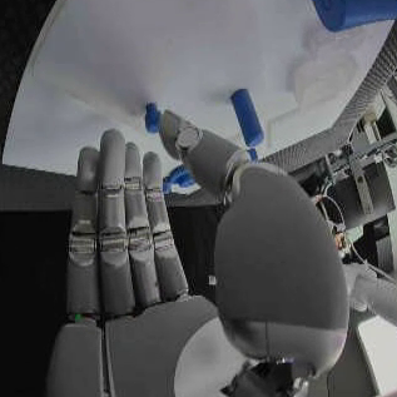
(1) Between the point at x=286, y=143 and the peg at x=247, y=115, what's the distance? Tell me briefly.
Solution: Around 9.6 in, point to point.
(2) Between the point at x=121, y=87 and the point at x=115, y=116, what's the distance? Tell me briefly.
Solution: Around 1.1 in, point to point.
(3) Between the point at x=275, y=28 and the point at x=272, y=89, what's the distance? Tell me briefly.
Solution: Around 2.6 in, point to point.
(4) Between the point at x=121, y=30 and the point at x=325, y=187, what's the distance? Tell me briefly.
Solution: Around 54.1 in, point to point.
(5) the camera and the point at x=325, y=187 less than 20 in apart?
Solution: No.
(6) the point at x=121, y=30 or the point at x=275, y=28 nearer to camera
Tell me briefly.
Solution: The point at x=121, y=30 sits closer.
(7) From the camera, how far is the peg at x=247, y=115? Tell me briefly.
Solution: Maybe 4.8 in.
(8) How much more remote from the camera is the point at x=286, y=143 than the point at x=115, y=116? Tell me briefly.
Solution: My estimate is 7.8 in.
